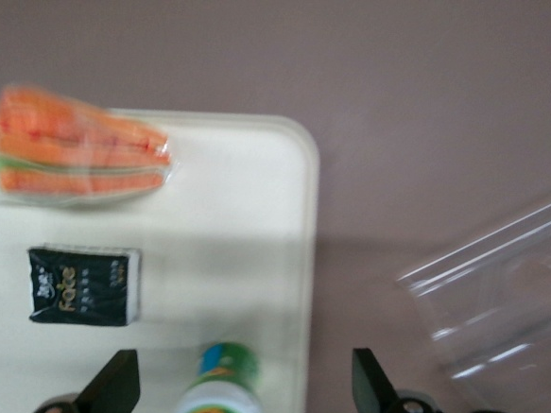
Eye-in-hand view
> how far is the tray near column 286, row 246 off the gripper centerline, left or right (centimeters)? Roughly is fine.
Approximately 2 cm to the right.
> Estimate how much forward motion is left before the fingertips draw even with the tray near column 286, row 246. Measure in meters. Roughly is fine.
Estimated 0.13 m.
